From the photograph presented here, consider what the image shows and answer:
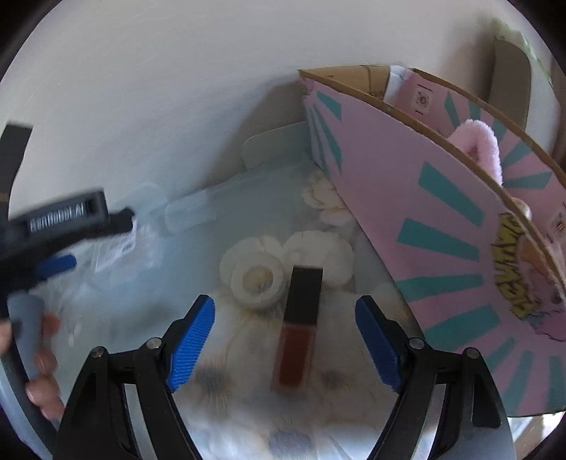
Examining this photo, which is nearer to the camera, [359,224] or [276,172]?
[359,224]

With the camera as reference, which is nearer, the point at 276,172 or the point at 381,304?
the point at 381,304

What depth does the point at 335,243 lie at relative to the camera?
0.142 metres

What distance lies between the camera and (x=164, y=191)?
0.188 metres

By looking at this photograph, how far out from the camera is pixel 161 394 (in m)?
0.046

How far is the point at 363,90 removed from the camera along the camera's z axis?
166 millimetres

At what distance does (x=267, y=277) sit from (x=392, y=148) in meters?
0.103

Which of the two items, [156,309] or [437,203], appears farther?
[156,309]

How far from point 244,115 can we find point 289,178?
7.0 cm

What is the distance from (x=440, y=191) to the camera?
6.5 cm

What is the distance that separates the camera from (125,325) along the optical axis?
0.422ft

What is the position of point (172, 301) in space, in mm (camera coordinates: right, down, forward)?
(-78, 44, 135)

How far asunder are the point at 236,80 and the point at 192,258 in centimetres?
14.7

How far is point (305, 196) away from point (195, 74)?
0.448ft

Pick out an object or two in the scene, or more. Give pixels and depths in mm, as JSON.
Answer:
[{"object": "lip-gloss tube", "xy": [299, 327], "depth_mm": 107}]

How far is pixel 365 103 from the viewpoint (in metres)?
0.082

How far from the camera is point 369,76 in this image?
0.157 metres

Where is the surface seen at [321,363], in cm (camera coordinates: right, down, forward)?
(2.1, 6.7, 10.3)
